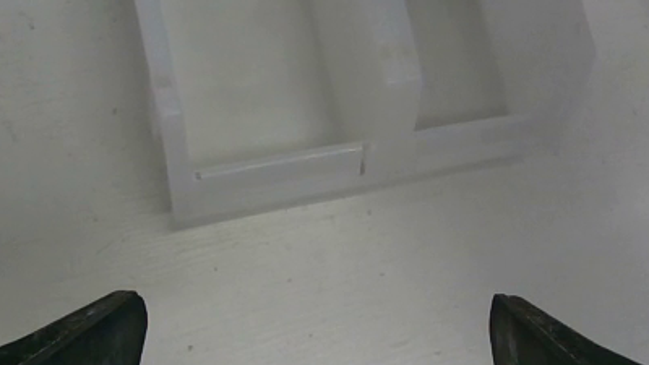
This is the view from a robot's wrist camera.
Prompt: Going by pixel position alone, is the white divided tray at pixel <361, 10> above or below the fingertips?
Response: Above.

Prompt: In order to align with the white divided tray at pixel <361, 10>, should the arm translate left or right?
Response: Right.

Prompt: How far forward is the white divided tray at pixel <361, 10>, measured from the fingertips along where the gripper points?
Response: About 21.6 centimetres.

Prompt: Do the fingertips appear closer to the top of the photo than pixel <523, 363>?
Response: Yes.

